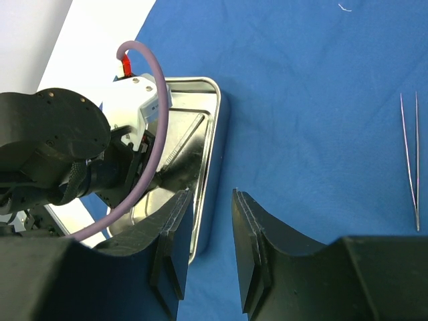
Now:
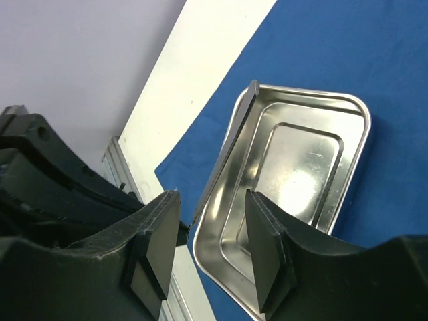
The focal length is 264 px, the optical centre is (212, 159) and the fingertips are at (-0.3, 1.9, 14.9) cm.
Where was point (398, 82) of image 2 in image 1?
[238, 67]
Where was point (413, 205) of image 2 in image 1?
[257, 149]
